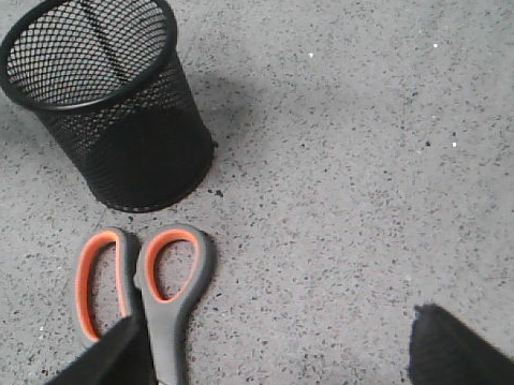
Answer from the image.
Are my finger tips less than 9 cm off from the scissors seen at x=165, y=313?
no
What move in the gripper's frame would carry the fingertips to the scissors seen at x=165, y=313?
5.9 cm to the left, then 7.5 cm down, then 13.5 cm forward
